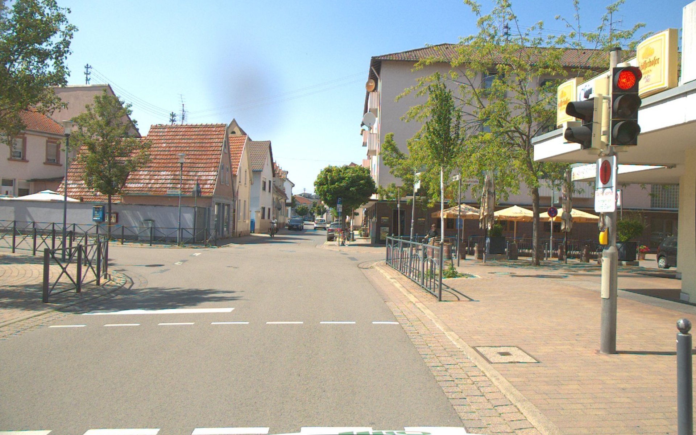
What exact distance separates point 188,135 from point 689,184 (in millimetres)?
35230

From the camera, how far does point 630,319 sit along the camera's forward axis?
8.44 metres

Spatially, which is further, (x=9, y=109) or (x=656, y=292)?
(x=9, y=109)

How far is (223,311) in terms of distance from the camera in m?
9.44

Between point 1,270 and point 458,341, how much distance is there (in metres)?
14.6

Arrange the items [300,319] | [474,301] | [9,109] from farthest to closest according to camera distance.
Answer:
[9,109] → [474,301] → [300,319]

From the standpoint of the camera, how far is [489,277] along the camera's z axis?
1454 centimetres

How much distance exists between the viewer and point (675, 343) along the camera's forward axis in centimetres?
687

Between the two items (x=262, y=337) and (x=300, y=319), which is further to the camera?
(x=300, y=319)

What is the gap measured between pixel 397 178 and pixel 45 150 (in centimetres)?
2780

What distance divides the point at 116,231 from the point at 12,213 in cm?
724

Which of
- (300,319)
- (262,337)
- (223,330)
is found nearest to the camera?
(262,337)

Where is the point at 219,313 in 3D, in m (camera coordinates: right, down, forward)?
(-2.11, 1.49, 9.21)

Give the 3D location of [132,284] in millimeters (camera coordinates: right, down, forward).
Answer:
(-5498, 1655, 14541)

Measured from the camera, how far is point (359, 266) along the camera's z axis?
810 inches

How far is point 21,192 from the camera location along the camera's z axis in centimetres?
4440

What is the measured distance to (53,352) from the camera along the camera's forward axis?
6.53m

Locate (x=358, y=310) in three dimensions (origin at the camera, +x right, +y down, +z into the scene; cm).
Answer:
(8, 149, 953)

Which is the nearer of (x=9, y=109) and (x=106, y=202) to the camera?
(x=9, y=109)

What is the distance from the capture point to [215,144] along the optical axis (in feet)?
131

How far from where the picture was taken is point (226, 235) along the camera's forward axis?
1628 inches

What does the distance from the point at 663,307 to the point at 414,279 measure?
5.81 meters

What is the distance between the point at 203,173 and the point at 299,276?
24528 millimetres
